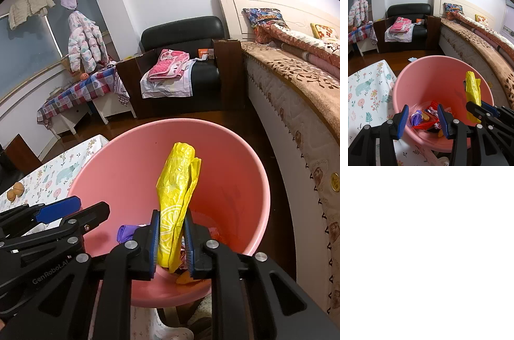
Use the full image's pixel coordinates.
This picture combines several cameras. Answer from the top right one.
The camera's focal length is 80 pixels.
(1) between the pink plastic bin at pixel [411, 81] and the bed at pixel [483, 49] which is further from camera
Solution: bed
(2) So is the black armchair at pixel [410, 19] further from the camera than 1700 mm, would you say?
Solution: No.
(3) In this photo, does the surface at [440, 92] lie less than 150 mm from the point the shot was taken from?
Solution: No.
